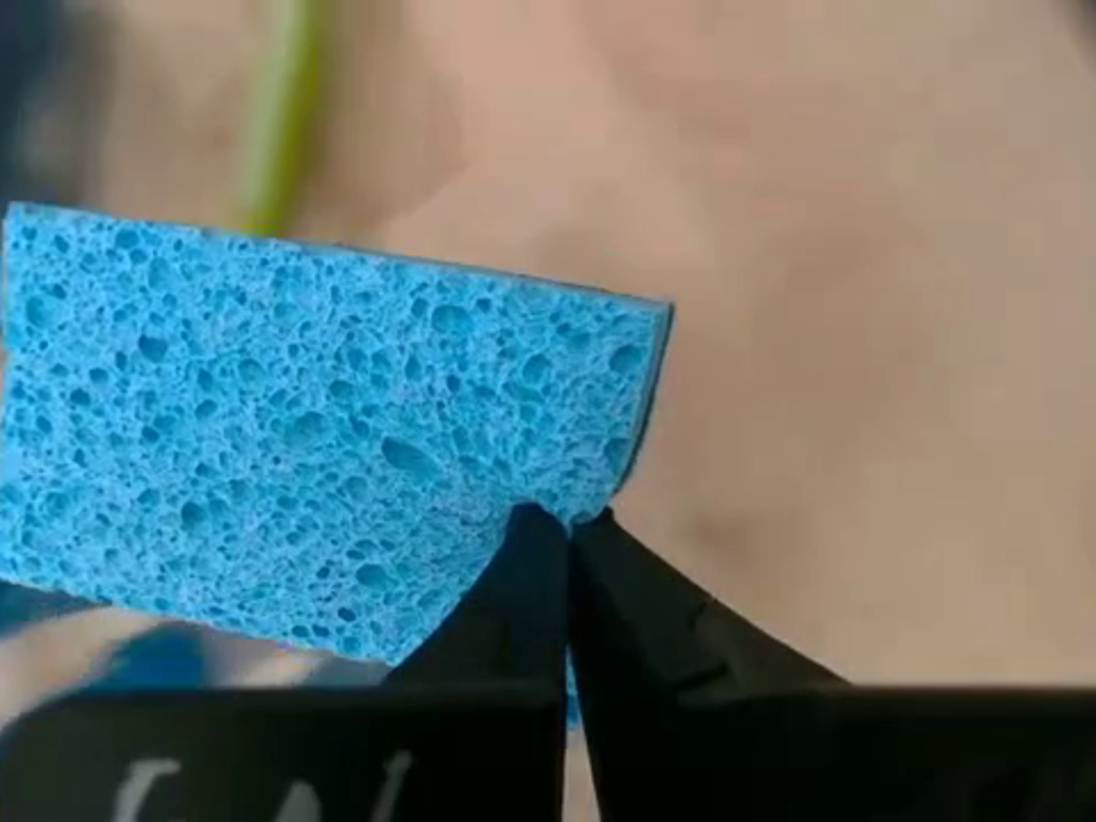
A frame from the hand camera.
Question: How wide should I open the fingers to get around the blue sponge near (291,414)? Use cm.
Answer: 6.0

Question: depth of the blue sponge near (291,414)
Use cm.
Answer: 10.8

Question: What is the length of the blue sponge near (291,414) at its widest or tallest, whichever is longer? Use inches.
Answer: 3.7

